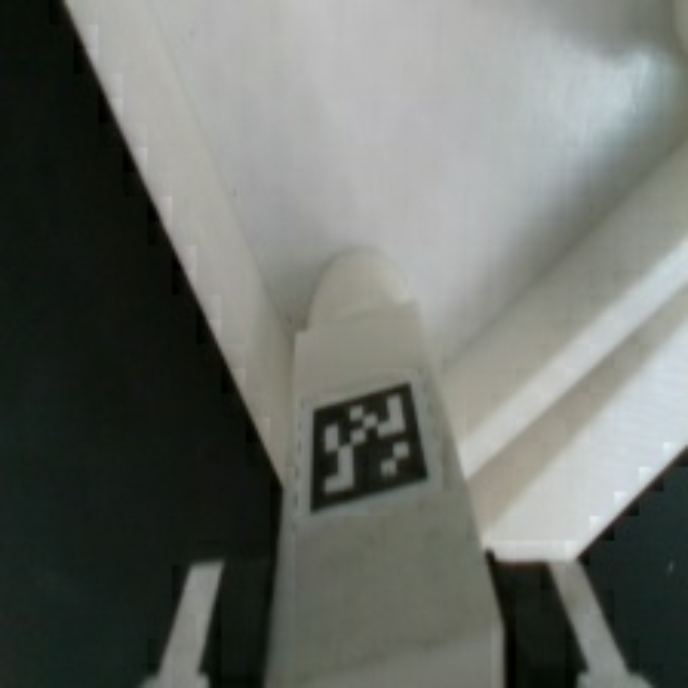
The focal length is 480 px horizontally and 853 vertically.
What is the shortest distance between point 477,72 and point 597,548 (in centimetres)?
10.9

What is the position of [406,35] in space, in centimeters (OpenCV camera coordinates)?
(1.6, -4.6, 13.1)

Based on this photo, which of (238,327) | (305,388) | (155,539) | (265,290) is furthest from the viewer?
(155,539)

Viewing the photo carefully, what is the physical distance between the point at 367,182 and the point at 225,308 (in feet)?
0.151

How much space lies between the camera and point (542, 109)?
13.7cm

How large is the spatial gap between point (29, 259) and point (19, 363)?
0.021 metres

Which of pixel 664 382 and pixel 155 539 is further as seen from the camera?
pixel 155 539

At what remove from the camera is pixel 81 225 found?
142 millimetres

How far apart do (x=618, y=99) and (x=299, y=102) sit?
90mm

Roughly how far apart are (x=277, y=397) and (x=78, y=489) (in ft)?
0.266

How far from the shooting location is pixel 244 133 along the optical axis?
0.135 m

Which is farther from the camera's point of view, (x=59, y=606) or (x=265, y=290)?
(x=59, y=606)

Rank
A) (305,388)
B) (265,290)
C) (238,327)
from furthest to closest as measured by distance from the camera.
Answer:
1. (265,290)
2. (238,327)
3. (305,388)

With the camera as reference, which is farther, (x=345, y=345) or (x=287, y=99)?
(x=287, y=99)

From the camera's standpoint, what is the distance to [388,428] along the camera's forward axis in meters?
0.085

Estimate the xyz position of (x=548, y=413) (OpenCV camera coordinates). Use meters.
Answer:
(0.057, 0.012, 0.140)

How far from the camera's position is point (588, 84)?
13.6cm

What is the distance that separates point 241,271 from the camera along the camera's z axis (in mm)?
133

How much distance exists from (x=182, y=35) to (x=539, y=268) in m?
0.109

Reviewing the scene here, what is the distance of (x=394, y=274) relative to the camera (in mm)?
144

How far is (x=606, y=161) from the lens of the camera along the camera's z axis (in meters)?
0.141

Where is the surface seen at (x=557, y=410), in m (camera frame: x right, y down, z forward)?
(0.060, 0.011, 0.139)

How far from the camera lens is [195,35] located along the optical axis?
0.423 ft
